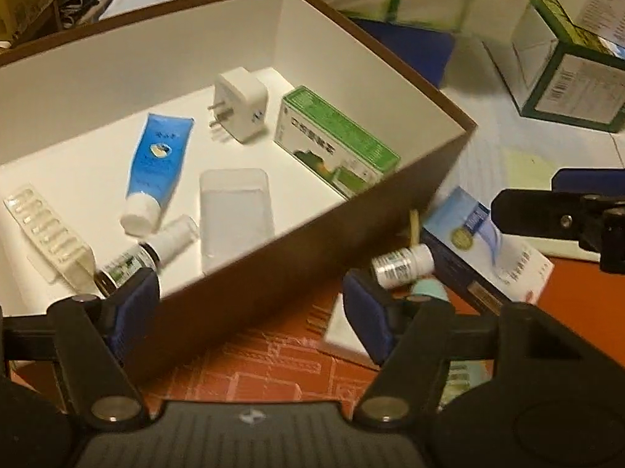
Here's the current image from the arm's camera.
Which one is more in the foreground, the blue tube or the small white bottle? small white bottle
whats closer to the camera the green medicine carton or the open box open box
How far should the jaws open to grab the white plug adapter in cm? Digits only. 5.4
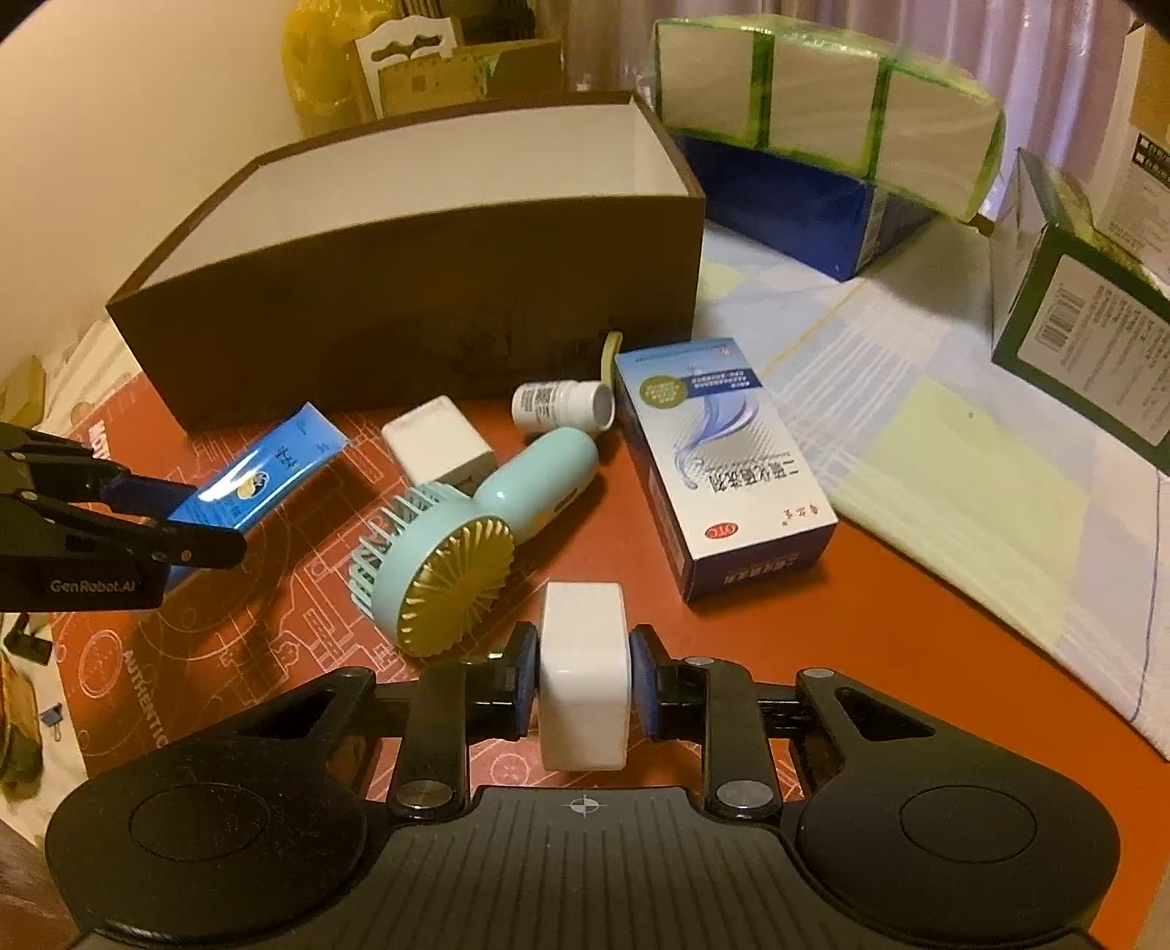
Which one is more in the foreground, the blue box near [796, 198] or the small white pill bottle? small white pill bottle
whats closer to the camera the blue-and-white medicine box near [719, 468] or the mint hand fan mint hand fan
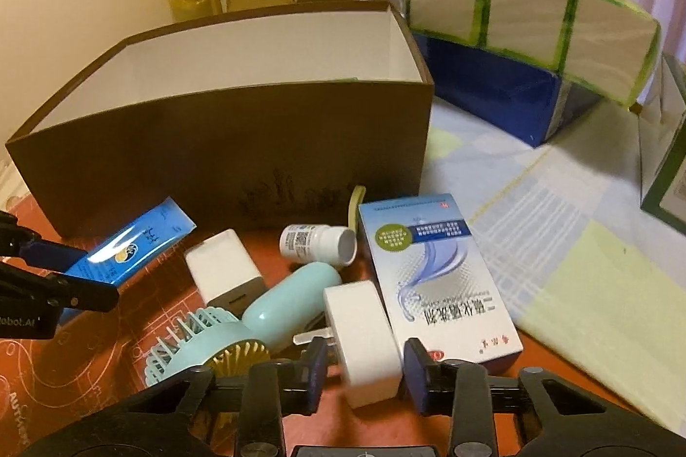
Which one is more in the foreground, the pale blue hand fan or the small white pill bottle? pale blue hand fan
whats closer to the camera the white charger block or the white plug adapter white plug adapter
